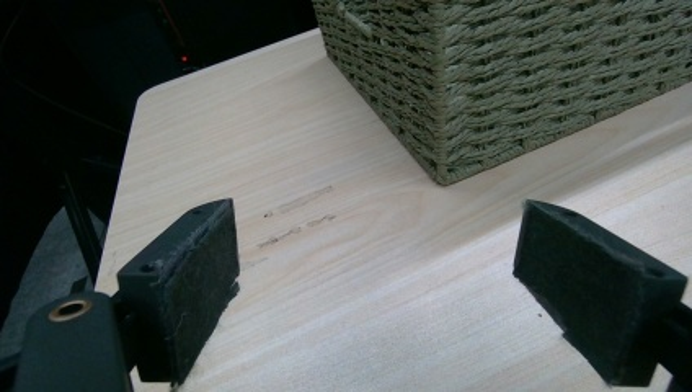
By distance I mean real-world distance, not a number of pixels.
The vector from the spot at pixel <137, 134> to the spot at pixel <74, 167> has a length of 30 in.
The picture puts the spot at pixel <588, 306> at a depth of 3 in.
Measured from the camera, the spot at pixel <157, 66> is 47 in away.
The spot at pixel <74, 167> has a depth from the camera of 37 in.
